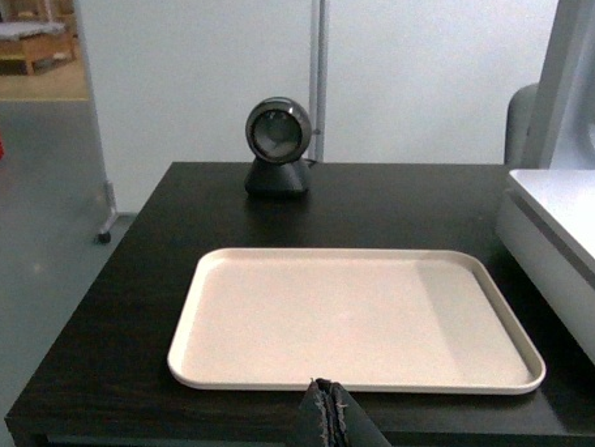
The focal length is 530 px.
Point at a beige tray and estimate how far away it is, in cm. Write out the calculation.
Location: (274, 319)
Edge pixels: (181, 317), (519, 323)
Size in the image = √((519 - 181)² + (323 - 317)²) = 338 px
True size ≈ 30.5 cm
Depth = focal length · true size / size in the image = 530 · 30.5 / 338 = 47.8 cm
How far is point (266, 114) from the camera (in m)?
0.720
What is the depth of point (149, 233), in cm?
66.8
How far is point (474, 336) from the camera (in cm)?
47.0
